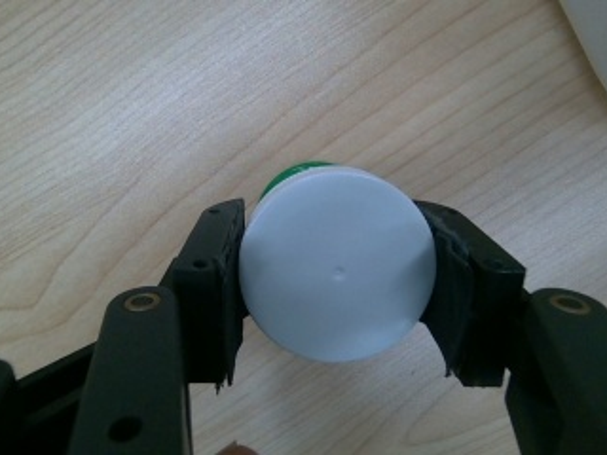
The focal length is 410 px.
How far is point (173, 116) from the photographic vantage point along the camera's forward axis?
0.414 feet

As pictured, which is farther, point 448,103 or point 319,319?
point 448,103

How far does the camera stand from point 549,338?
6.3cm

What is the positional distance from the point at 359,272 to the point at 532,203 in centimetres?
9.1

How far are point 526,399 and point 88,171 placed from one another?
12.9cm

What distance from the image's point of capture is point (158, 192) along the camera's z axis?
0.130 metres

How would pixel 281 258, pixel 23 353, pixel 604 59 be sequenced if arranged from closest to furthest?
pixel 281 258, pixel 604 59, pixel 23 353

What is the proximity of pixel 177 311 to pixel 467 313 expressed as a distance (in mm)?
51

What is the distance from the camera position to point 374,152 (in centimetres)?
13.1

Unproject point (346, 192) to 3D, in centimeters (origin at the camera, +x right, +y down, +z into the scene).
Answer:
(0.7, -0.6, 7.3)

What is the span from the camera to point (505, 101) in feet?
0.427

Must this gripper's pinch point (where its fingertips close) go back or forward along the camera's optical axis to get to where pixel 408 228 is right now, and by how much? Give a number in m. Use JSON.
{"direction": "back", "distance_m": 0.037}

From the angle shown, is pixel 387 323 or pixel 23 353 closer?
pixel 387 323

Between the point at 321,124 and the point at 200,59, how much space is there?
0.137ft

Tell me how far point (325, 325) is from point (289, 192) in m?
0.025

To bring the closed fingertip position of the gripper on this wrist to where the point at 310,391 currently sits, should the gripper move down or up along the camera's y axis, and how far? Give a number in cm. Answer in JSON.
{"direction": "down", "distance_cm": 5.6}

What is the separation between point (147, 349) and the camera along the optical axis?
0.194 ft

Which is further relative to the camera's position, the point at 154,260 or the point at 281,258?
the point at 154,260

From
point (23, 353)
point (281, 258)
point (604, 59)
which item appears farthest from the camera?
point (23, 353)

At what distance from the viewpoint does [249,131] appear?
12.8 centimetres

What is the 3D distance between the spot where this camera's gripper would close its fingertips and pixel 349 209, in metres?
0.039

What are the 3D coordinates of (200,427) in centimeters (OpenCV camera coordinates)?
(-3.8, 7.2, 14.7)

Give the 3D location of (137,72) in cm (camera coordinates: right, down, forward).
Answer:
(-5.1, -4.7, 12.3)

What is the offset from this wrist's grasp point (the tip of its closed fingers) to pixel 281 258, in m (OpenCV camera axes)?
(-0.009, 0.004, -0.038)

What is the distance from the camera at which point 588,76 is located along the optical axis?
0.130 metres

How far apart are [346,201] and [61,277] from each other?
0.110m

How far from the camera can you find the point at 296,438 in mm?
150
